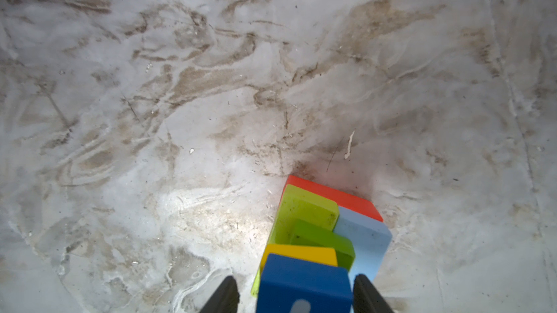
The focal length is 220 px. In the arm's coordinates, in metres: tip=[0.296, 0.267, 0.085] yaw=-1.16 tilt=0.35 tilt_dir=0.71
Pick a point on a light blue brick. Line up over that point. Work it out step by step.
Light blue brick: at (364, 238)
Spot straight below the gripper: (293, 287)
Error right in the image ≈ 0.034 m
Error up in the image ≈ 0.010 m
Image right, in the arm's axes = (cos(yaw), sin(yaw)) = (cos(-1.16), sin(-1.16)) = (0.399, -0.917)
Image up, in the arm's axes = (-sin(yaw), cos(yaw)) = (0.917, 0.399)
Move = error right × image right + error up × image up = 0.034 × (0.399, -0.917) + 0.010 × (0.917, 0.399) = (0.023, -0.027) m
Target = tip + move = (0.296, 0.267) + (0.023, -0.027) = (0.319, 0.240) m
Distance to move = √(0.023² + (-0.027)²) = 0.035 m
Lined up before moving (within 0.02 m)? 0.035 ≥ 0.02, so no
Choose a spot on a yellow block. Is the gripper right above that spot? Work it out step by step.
Yellow block: at (299, 254)
Spot straight below the gripper: (293, 287)
Error right in the image ≈ 0.003 m
Error up in the image ≈ 0.015 m
Image right, in the arm's axes = (cos(yaw), sin(yaw)) = (cos(-1.16), sin(-1.16)) = (0.399, -0.917)
Image up, in the arm's axes = (-sin(yaw), cos(yaw)) = (0.917, 0.399)
Move = error right × image right + error up × image up = 0.003 × (0.399, -0.917) + 0.015 × (0.917, 0.399) = (0.015, 0.003) m
Target = tip + move = (0.296, 0.267) + (0.015, 0.003) = (0.311, 0.270) m
Distance to move = √(0.015² + 0.003²) = 0.015 m
Lined up (within 0.02 m)? 0.015 < 0.02, so yes
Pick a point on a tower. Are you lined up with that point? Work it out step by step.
Tower: at (326, 224)
Spot straight below the gripper: (293, 287)
Error right in the image ≈ 0.015 m
Error up in the image ≈ 0.016 m
Image right, in the arm's axes = (cos(yaw), sin(yaw)) = (cos(-1.16), sin(-1.16)) = (0.399, -0.917)
Image up, in the arm's axes = (-sin(yaw), cos(yaw)) = (0.917, 0.399)
Move = error right × image right + error up × image up = 0.015 × (0.399, -0.917) + 0.016 × (0.917, 0.399) = (0.021, -0.007) m
Target = tip + move = (0.296, 0.267) + (0.021, -0.007) = (0.317, 0.260) m
Distance to move = √(0.021² + (-0.007)²) = 0.022 m
Lined up (within 0.02 m)? 0.022 ≥ 0.02, so no
